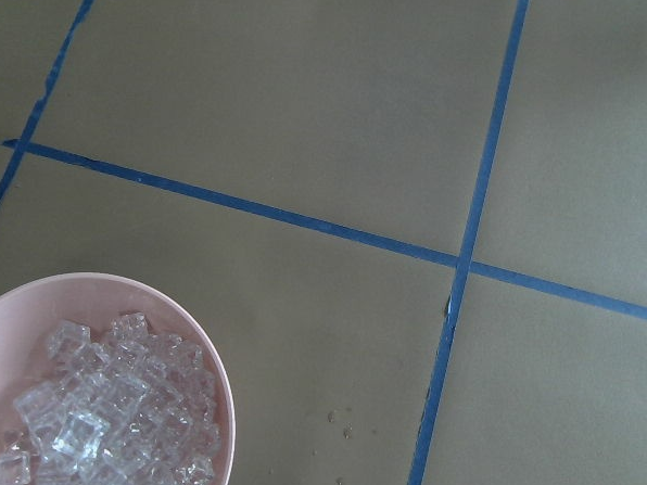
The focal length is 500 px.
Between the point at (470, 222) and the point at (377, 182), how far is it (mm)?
87 mm
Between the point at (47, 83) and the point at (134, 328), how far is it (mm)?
257 mm
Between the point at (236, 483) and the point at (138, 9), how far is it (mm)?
434 mm
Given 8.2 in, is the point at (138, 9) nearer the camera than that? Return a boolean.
false
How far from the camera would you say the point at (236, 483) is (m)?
0.383 m
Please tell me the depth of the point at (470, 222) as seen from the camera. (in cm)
43.1 cm
